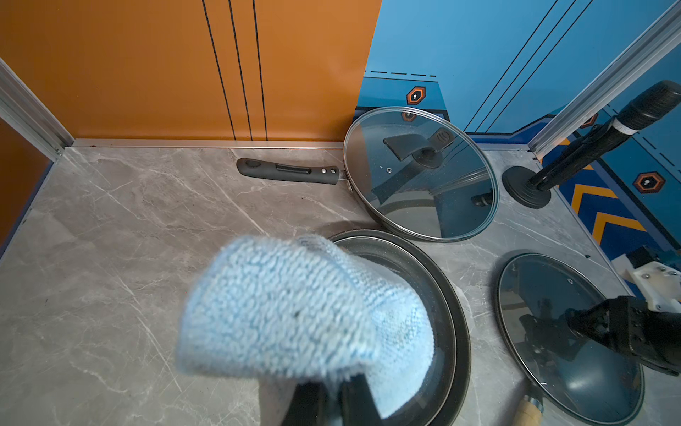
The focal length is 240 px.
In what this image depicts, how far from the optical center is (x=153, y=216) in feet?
1.382

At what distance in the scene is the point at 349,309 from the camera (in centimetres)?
7.4

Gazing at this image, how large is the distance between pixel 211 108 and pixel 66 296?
1.216 feet

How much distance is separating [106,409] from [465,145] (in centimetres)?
71.1

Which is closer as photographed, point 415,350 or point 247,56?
point 415,350

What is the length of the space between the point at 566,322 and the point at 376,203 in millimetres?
391

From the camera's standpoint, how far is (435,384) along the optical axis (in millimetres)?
343

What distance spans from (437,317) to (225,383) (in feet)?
1.081

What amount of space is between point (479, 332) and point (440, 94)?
0.467 m

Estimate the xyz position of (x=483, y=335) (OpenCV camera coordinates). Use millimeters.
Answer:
(256, 201, 405)

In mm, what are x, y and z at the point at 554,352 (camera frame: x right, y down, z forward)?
(370, 225, 398)

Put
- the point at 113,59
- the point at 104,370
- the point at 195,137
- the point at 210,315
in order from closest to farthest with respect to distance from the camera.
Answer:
the point at 210,315 < the point at 104,370 < the point at 113,59 < the point at 195,137

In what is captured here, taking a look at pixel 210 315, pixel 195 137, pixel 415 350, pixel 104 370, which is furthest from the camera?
pixel 195 137

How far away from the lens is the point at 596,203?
605 millimetres

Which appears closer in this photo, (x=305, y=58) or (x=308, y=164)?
(x=305, y=58)

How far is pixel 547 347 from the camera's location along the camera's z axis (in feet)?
1.309

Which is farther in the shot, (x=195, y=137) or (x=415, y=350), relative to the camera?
(x=195, y=137)

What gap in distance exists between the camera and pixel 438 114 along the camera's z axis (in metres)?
0.594

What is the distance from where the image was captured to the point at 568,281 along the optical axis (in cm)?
47.4

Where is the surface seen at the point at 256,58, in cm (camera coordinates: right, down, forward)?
(-13.7, -25.2, 42.7)

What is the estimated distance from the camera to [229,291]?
7.4cm

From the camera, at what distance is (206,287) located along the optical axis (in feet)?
0.241

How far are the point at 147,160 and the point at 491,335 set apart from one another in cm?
70.8
